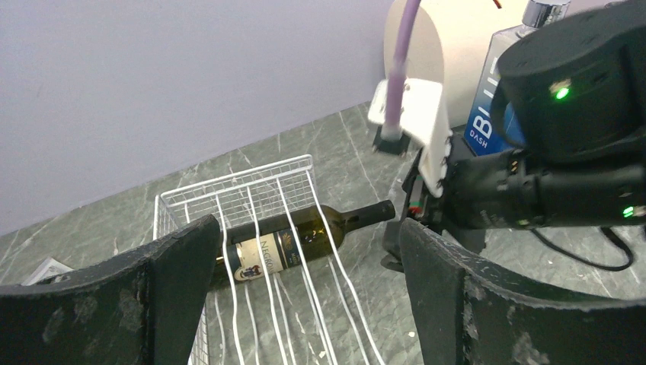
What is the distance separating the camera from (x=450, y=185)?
24.7 centimetres

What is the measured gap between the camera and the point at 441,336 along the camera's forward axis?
97 millimetres

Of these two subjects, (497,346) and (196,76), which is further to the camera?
(196,76)

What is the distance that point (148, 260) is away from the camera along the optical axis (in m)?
0.091

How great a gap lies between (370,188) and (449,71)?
0.738 ft

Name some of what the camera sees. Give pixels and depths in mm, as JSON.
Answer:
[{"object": "dark green wine bottle", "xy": [283, 243], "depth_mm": 426}]

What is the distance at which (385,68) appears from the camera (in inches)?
27.43

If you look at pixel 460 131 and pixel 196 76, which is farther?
pixel 460 131

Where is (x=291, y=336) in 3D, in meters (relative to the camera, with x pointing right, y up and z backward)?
(-0.039, -0.193, -0.415)

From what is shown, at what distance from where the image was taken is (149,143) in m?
0.613

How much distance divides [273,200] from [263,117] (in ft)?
0.655

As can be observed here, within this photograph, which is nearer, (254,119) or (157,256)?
(157,256)

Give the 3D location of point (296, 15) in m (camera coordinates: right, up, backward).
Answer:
(-0.046, 0.306, -0.592)

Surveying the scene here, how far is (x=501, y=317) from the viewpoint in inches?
2.55

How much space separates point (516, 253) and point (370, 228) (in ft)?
0.686

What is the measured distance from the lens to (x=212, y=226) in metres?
0.138

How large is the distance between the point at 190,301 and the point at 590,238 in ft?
1.841

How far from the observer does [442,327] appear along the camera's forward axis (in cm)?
9.5
